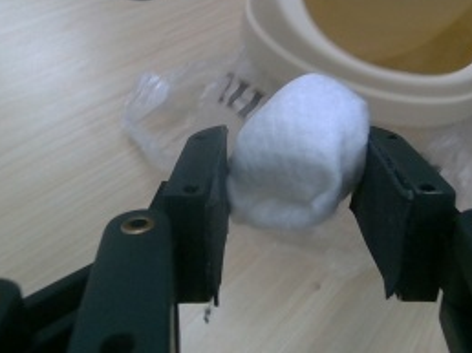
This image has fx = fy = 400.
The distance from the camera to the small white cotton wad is 88 mm.
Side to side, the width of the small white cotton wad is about 31 mm.
